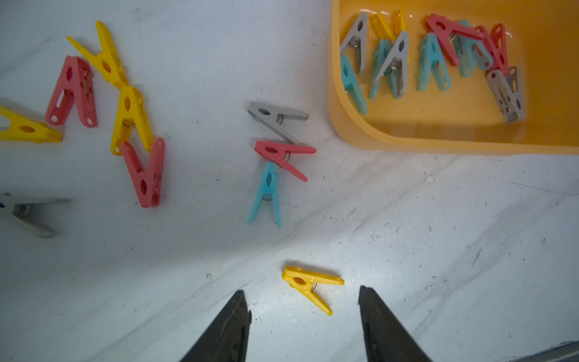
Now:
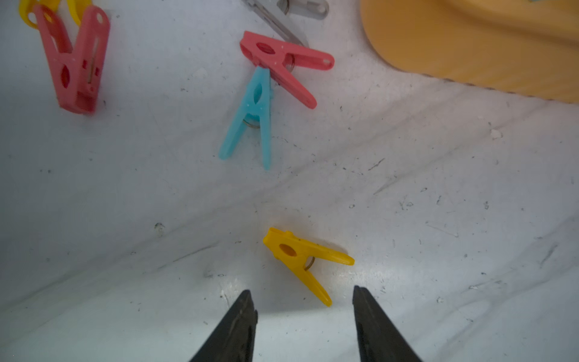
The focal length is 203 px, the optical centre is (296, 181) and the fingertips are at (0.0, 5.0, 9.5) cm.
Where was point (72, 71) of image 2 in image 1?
[148, 183]
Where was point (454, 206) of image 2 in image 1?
[408, 233]
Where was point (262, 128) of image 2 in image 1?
[274, 200]
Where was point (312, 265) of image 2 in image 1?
[316, 288]
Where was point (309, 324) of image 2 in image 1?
[319, 329]
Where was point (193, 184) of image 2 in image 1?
[229, 243]
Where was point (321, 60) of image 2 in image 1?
[307, 151]
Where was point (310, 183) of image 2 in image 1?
[308, 231]
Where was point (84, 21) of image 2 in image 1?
[153, 149]
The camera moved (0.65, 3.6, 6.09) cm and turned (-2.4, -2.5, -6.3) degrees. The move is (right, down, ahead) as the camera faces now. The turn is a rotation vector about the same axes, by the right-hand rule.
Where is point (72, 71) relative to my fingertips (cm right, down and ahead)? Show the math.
Same point in image 1: (148, 183)
Lens distortion: small
With the camera's turn undone = (148, 183) rotated by (2.4, 2.5, 6.3) degrees = (162, 159)
Disparity in x = 162 − 72 = 90 px
Pixels from centre = 162 − 296 = -134 px
Depth = (focal length × move right − pixels from centre × move ahead) ÷ disparity = (203 × 0.65 − (-134) × 6.09) ÷ 90 = (131.95 − (-816.06)) ÷ 90 = 948.01 ÷ 90 = 10.5 cm
Right of the camera ≈ -11.7 cm
Down from the camera ≈ -5.3 cm
Offset = (right, down, depth) − fingertips = (-11.7, -5.3, 10.5) − (0.0, 5.0, 9.5) = (-11.7, -10.3, 1.0) cm
Between the fingers? no
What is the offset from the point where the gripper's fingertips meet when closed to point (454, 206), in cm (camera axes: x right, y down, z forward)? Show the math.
Same point in image 1: (408, 233)
Lens distortion: small
With the camera's turn undone = (408, 233) rotated by (2.4, 2.5, 6.3) degrees = (412, 238)
Disparity in x = 412 − 454 = -42 px
Pixels from centre = 412 − 296 = 116 px
Depth = (focal length × move right − pixels from centre × move ahead) ÷ disparity = (203 × 0.65 − 116 × 6.09) ÷ (-42) = (131.95 − 706.44) ÷ (-42) = -574.49 ÷ (-42) = 13.7 cm
Right of the camera = (x − centre x) × depth ÷ focal length = (454 − 296) × 13.7 ÷ 203 = 10.7 cm
Down from the camera = (y − centre y) × depth ÷ focal length = (206 − 181) × 13.7 ÷ 203 = 1.7 cm
Offset = (right, down, depth) − fingertips = (10.7, 1.7, 13.7) − (0.0, 5.0, 9.5) = (10.7, -3.3, 4.2) cm
Between the fingers? no
